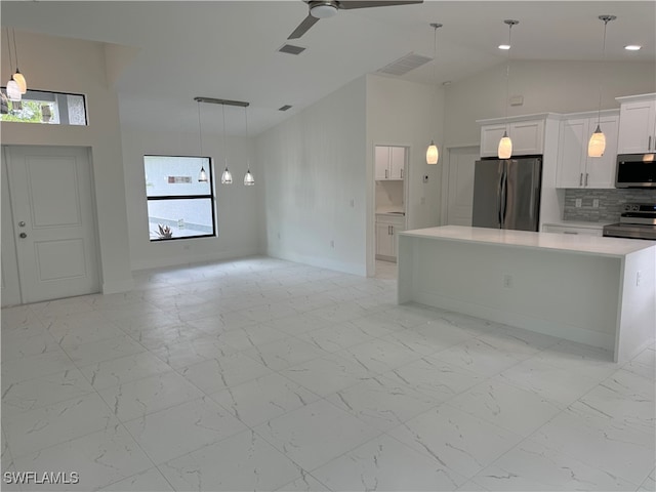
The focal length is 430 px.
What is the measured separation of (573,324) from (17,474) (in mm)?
4242

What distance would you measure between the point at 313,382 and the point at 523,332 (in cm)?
223

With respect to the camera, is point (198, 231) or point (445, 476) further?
point (198, 231)

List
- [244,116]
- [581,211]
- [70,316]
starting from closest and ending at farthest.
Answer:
1. [70,316]
2. [581,211]
3. [244,116]

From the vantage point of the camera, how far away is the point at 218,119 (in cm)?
749

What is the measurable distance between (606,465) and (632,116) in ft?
14.8

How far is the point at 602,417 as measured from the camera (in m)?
2.64

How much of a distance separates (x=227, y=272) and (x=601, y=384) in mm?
5675

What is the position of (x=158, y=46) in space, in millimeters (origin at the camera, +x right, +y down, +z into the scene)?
(-1877, -2205, 4703)

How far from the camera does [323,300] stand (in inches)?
212

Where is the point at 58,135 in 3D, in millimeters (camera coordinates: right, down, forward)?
(-3444, -1410, 5441)

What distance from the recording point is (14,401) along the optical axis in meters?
2.98

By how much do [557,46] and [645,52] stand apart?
3.12 ft

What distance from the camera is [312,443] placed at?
96.4 inches

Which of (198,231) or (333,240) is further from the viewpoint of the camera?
(198,231)

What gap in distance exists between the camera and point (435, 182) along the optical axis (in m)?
7.52

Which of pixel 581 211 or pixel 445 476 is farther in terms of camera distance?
pixel 581 211

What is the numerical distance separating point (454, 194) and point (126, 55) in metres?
5.42

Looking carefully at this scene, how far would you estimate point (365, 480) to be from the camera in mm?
2133

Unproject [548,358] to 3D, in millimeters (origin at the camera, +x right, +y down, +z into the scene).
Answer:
(1833, 931, 3527)

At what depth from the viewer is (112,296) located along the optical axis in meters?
5.82

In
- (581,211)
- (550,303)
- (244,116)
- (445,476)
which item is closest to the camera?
(445,476)

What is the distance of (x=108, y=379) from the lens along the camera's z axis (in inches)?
129
